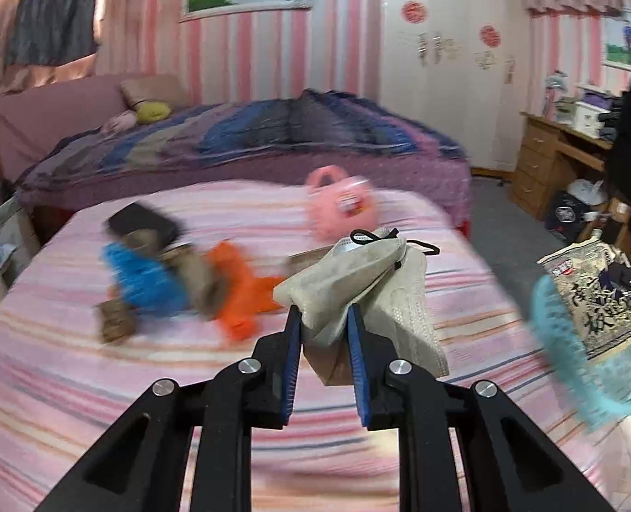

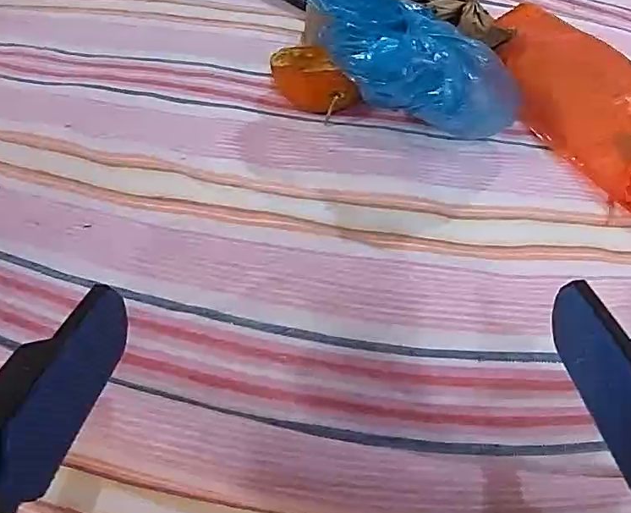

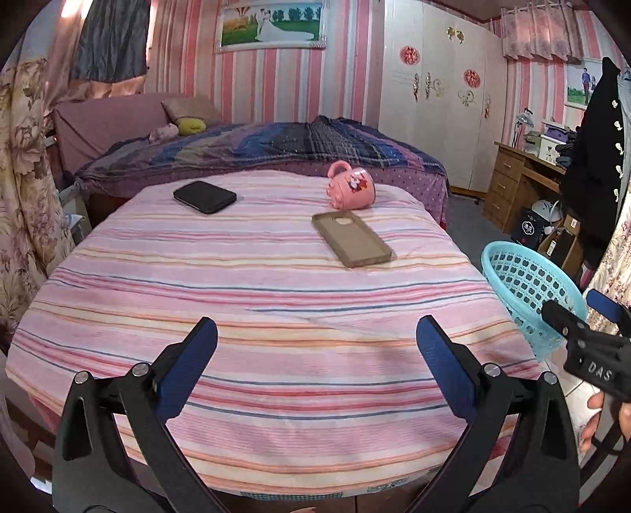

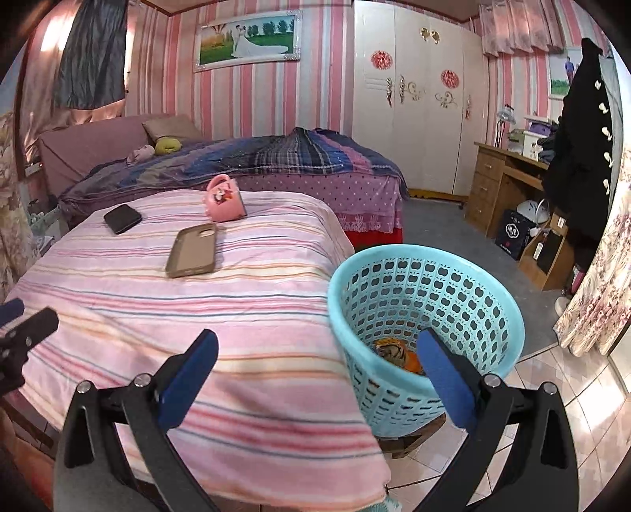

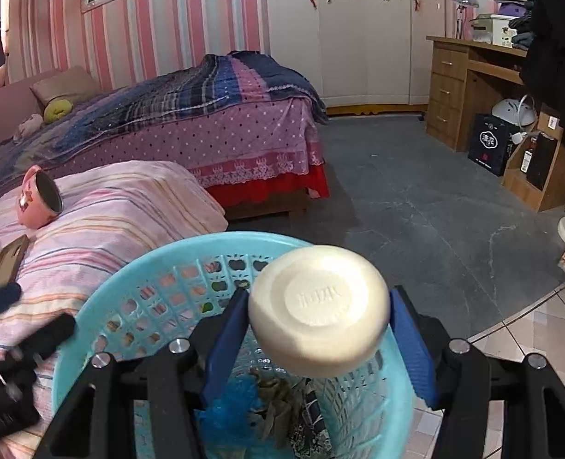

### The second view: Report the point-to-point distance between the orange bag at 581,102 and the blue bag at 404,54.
About 9.1 centimetres

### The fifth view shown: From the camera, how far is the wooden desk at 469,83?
About 122.2 centimetres

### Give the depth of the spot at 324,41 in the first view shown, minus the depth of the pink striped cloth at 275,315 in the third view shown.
187.1 centimetres

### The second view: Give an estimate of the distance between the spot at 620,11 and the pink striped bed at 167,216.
About 31.9 centimetres

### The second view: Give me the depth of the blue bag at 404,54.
About 17.3 centimetres

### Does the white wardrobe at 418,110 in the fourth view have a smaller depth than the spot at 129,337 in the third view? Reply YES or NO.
NO

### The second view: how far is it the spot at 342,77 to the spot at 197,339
About 12.2 centimetres

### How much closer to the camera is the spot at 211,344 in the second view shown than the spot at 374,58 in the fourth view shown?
148.9 centimetres

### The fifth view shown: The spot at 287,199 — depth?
About 101.9 centimetres

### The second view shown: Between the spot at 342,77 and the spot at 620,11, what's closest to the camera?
The spot at 342,77

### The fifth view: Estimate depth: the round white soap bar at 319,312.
About 10.4 centimetres

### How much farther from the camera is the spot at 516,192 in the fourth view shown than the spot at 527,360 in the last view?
132.8 centimetres

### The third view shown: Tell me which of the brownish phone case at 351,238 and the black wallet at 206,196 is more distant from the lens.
The black wallet

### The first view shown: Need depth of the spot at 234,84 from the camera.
About 228.9 centimetres

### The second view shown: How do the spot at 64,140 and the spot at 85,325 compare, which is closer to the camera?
The spot at 85,325

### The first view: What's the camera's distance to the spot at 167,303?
About 23.7 centimetres

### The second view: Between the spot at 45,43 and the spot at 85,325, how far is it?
About 23.1 centimetres

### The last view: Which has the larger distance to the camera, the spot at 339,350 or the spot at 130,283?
The spot at 130,283

